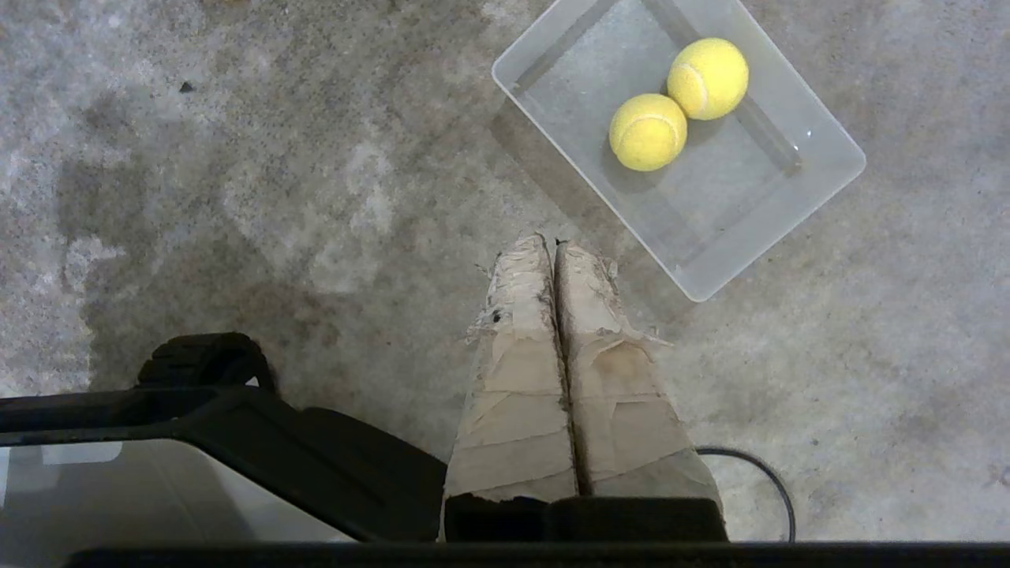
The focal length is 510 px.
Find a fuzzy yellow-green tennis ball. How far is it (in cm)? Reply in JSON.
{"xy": [710, 73], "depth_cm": 41.9}
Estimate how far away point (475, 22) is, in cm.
47.6
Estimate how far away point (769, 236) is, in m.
0.44
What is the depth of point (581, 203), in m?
0.50
